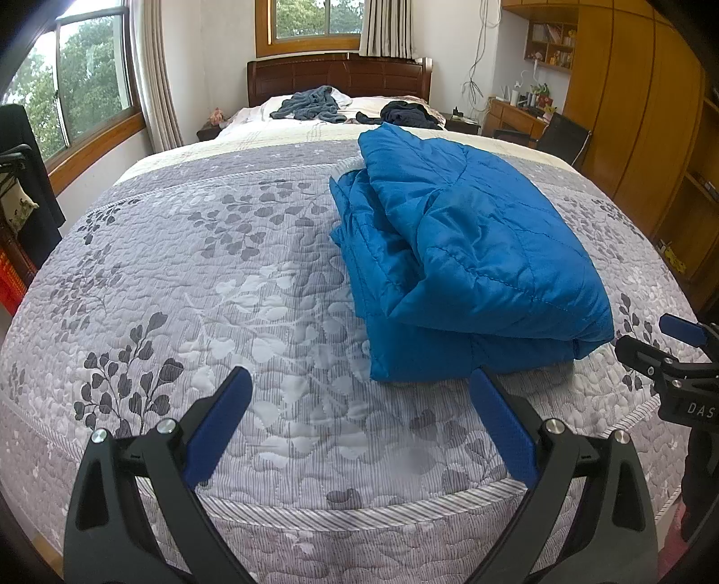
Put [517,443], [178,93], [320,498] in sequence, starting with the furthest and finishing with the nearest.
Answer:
1. [178,93]
2. [320,498]
3. [517,443]

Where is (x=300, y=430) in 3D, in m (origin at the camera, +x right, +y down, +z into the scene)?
(-0.043, 0.097, 0.179)

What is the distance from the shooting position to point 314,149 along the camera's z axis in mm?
509

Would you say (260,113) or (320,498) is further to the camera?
(260,113)

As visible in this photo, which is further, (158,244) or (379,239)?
(158,244)

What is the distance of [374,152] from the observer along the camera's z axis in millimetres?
214

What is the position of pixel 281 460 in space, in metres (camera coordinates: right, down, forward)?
(-0.056, 0.116, 0.163)

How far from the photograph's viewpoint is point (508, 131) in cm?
155.9

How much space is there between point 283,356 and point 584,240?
1.617ft

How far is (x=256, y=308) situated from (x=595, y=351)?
0.361 metres

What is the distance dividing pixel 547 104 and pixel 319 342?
3.138 m

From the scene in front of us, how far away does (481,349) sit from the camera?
0.588 feet

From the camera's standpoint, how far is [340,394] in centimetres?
19.7

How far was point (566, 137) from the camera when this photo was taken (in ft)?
4.019

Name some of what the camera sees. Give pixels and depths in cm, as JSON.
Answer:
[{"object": "grey leaf-patterned bedspread", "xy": [225, 270], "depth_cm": 27.8}, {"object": "wooden headboard", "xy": [337, 77], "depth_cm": 199.1}, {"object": "blue quilted jacket", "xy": [472, 252], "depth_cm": 14.0}]

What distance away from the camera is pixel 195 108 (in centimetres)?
181.8

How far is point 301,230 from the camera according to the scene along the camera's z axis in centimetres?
32.7

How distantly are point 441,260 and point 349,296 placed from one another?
14.8 centimetres
